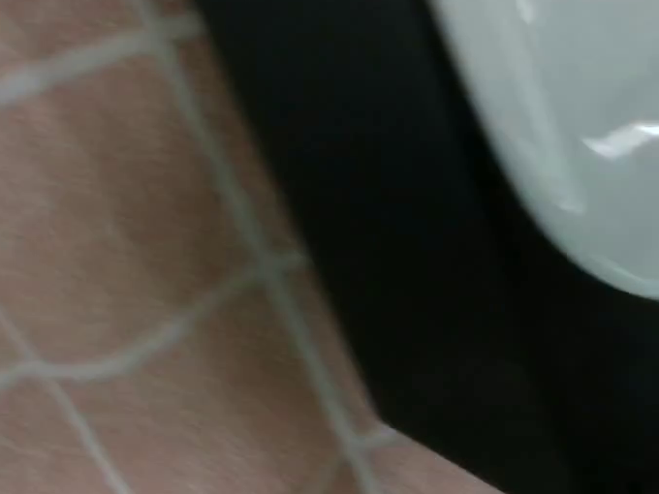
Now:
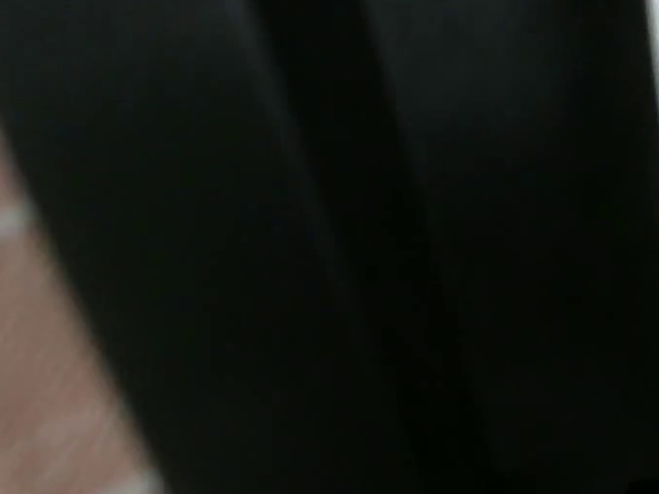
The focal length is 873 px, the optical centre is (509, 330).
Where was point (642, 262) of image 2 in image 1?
out of view
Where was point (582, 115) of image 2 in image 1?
out of view
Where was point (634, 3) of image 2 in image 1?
out of view
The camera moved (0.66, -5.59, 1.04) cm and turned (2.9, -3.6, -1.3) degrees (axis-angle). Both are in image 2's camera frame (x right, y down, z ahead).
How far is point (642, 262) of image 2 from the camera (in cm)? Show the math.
In image 1: out of view, so can't triangulate
Estimated depth ≈ 12.5 cm
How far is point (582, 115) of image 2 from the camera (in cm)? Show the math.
In image 1: out of view, so can't triangulate
Estimated depth ≈ 11.5 cm
